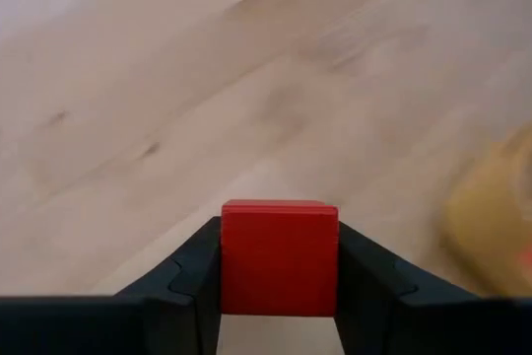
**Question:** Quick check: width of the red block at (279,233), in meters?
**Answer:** Width-wise, the red block at (279,233) comes in at 0.030 m.

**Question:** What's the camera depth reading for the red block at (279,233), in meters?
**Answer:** The camera sees the red block at (279,233) at a depth of 0.081 m.

